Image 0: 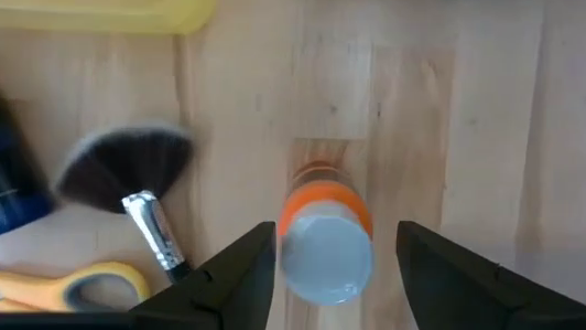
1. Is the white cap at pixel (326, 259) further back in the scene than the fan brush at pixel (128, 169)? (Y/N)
N.
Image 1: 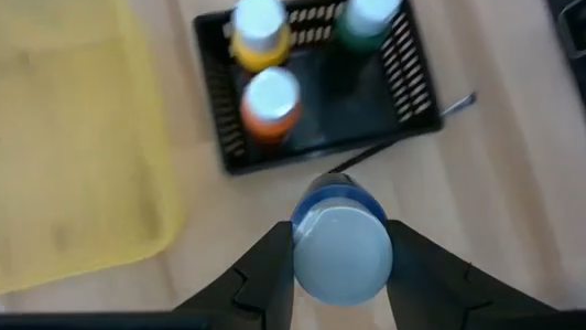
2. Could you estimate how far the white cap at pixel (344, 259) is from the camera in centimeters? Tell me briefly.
Close to 9.4 cm.
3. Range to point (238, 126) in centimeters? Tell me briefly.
26.4 cm.
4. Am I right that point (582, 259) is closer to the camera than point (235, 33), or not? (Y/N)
N.
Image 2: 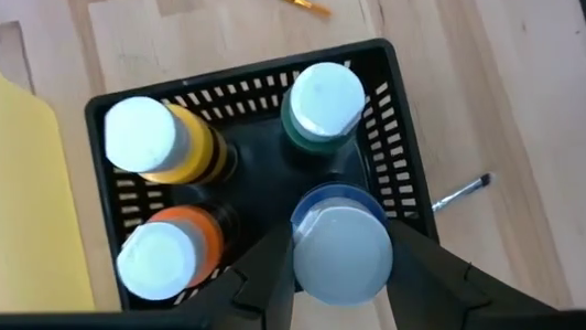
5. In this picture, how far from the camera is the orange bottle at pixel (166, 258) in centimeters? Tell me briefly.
12.3 cm or so.
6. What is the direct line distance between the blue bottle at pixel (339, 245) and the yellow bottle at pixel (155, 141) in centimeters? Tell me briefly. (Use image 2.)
Approximately 7.4 cm.
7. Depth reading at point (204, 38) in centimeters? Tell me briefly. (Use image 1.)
Estimated at 24.6 cm.
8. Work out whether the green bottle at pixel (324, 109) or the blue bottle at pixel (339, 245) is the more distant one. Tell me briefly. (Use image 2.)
I'd go with the green bottle.
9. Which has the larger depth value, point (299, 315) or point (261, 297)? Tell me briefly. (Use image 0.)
Point (299, 315).
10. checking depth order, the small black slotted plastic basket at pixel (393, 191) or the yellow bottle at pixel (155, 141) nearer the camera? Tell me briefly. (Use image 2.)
The yellow bottle.
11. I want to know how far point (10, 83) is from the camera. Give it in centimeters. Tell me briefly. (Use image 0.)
19.6 cm, roughly.
